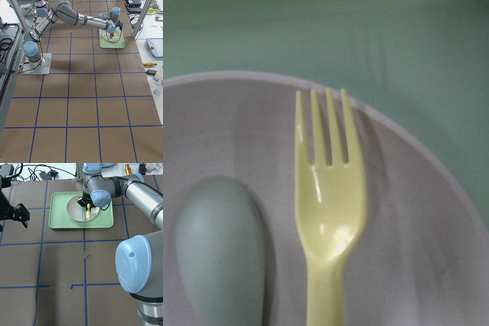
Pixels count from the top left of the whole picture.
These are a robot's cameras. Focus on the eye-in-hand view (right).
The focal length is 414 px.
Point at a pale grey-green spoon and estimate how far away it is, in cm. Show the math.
Pixel: (221, 255)
Edges: (184, 289), (265, 289)
Size in pixels = 265 - 184 = 81 px
Actual size ~ 3.2 cm
Distance from the camera = focal length * actual size / size in pixels = 414 * 3.2 / 81 = 16.4 cm
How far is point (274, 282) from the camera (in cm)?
17.1
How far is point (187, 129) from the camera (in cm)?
15.9
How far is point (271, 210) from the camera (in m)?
0.168
